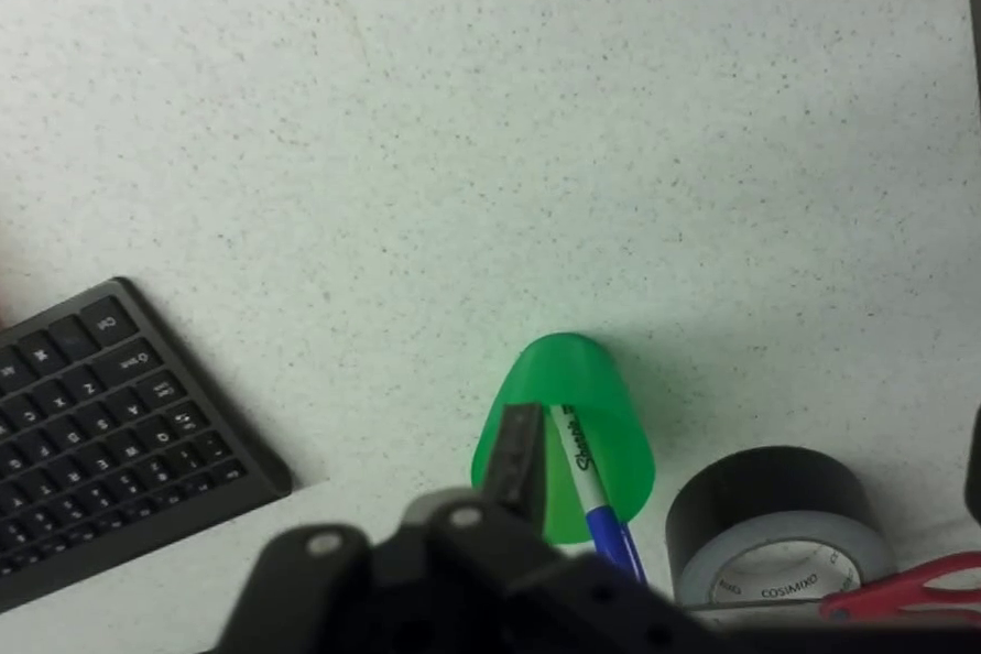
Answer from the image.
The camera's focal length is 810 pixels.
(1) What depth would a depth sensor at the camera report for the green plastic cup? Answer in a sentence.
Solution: I'd estimate 36.5 cm.
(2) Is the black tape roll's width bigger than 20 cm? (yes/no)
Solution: no
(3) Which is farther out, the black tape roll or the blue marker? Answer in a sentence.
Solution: The black tape roll sits farther back.
